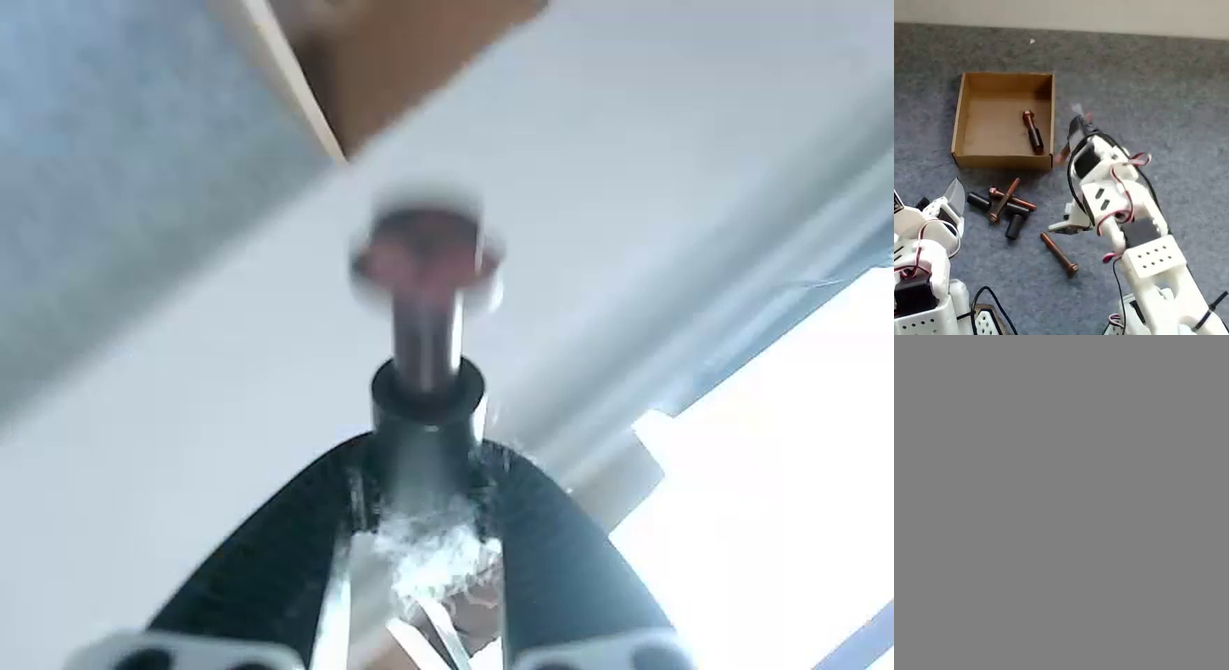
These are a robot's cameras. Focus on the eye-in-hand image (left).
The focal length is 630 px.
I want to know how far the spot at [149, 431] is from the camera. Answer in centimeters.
40.9 cm
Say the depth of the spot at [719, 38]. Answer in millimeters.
447 mm
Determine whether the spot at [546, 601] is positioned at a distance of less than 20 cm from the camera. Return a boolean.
true
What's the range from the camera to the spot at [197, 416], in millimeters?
412 mm
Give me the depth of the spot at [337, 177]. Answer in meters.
0.421 m
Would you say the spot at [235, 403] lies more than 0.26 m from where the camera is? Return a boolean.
true
